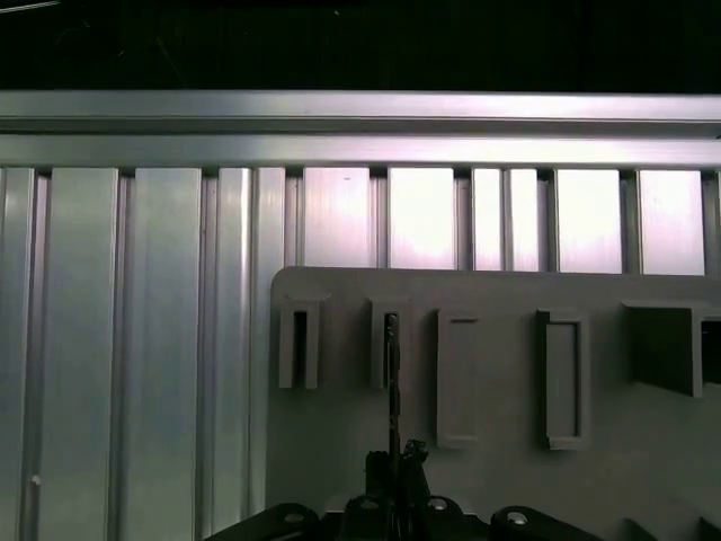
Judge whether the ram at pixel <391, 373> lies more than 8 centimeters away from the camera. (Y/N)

Y

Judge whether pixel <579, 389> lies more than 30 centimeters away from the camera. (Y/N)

N

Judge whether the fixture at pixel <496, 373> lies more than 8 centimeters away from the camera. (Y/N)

Y

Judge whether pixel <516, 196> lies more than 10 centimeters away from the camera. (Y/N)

Y

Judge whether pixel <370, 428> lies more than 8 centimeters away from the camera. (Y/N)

Y

